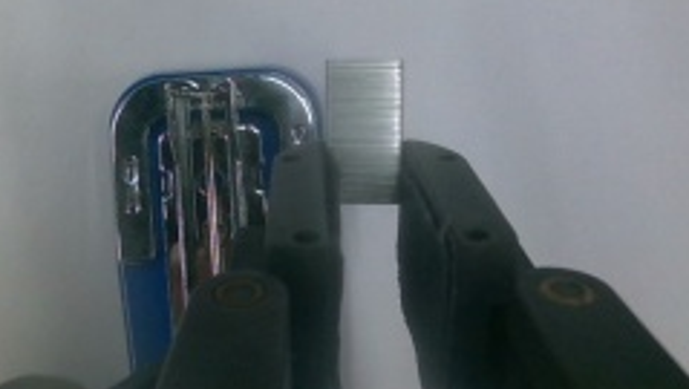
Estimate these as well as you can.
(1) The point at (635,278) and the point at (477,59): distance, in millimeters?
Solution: 79 mm
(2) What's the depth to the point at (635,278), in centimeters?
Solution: 18.9 cm
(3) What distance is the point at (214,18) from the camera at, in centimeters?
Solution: 17.4 cm
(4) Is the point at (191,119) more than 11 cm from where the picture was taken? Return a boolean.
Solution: true
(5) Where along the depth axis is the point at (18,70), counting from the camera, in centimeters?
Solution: 16.9 cm
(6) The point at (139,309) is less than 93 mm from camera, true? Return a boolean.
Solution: false
